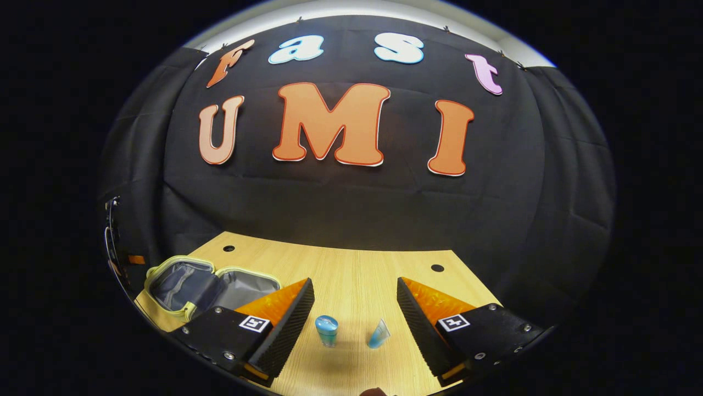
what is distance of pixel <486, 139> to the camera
444 mm

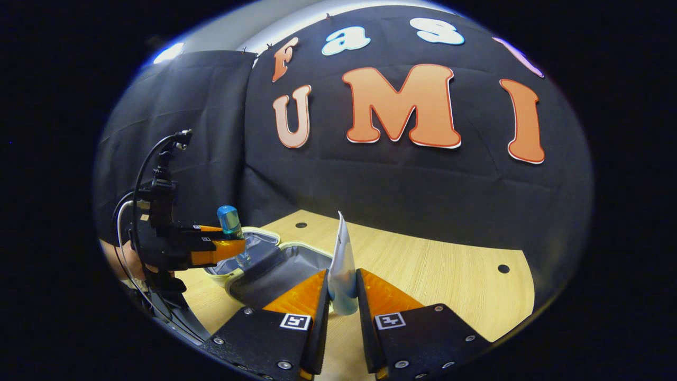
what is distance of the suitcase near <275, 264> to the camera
427 mm

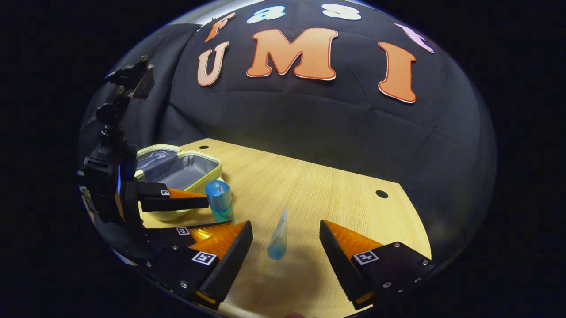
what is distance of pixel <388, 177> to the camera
517 mm

